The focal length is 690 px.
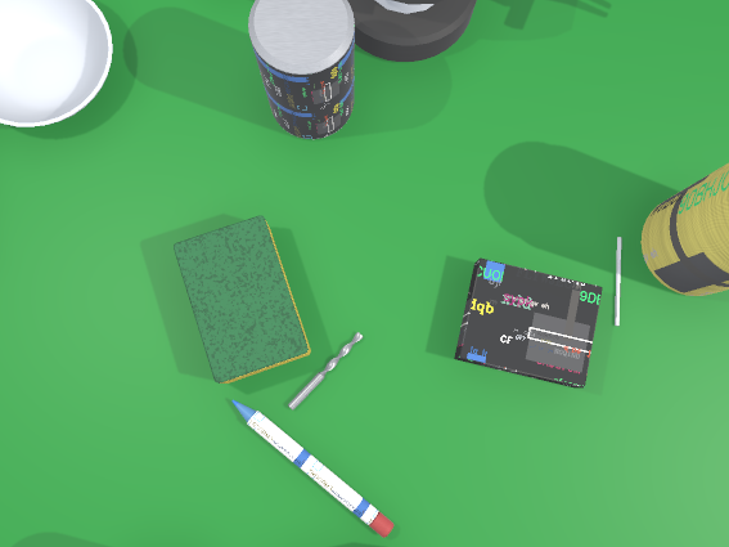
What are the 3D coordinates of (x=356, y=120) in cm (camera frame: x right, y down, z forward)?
(-0.6, -12.1, 54.3)

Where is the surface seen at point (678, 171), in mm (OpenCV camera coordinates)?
(248, -80, 541)

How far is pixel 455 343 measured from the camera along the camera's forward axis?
51.6 centimetres

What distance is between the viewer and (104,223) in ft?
1.725

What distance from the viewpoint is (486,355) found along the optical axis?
1.603 ft

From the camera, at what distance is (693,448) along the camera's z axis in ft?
1.661

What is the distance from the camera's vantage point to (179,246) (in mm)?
487

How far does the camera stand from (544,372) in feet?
1.599

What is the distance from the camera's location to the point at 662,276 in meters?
0.509

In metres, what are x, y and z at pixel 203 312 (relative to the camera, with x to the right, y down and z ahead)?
(-0.112, 0.027, 0.480)

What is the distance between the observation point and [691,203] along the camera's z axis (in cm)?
45.0

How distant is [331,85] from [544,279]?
0.671 feet

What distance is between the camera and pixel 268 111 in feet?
1.780

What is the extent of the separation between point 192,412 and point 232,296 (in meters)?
0.094

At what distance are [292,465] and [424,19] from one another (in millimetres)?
345
